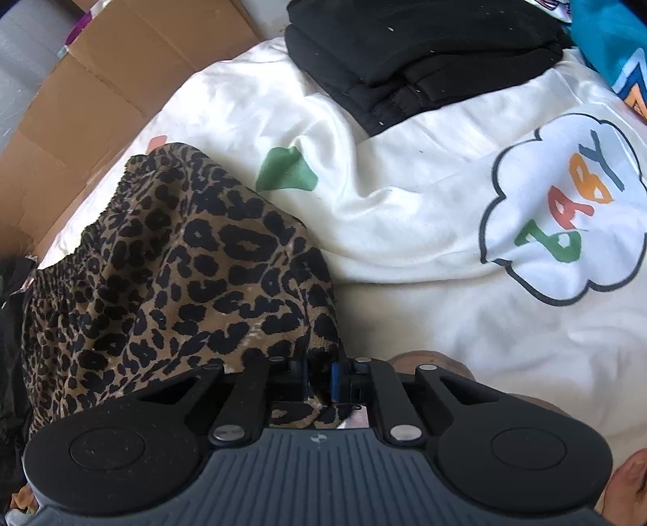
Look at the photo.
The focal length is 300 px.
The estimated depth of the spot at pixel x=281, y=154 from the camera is 9 in.
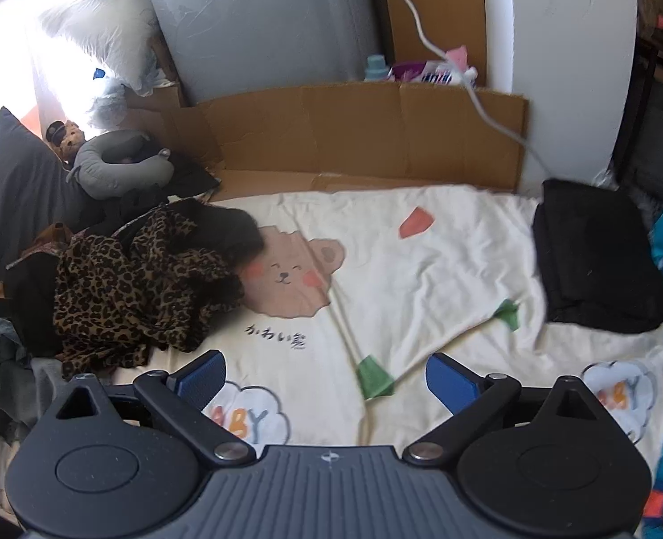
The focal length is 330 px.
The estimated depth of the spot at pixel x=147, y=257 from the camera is 22 in.
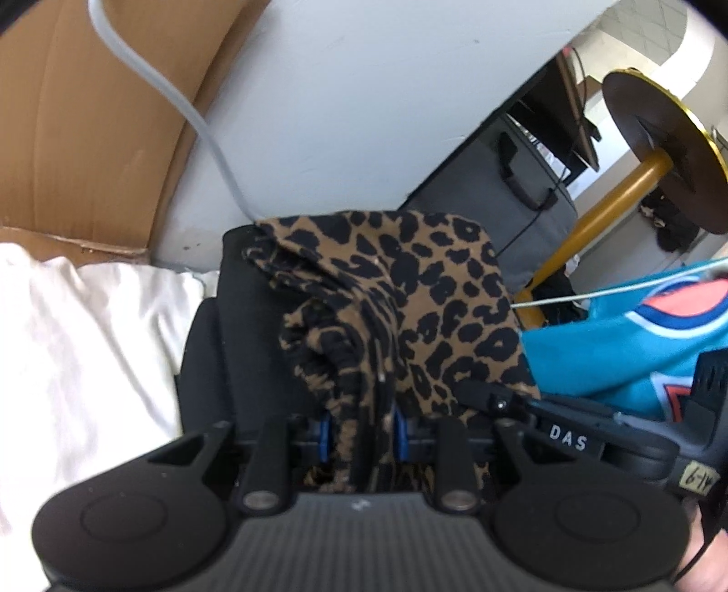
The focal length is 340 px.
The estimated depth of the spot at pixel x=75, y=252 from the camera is 7 in.
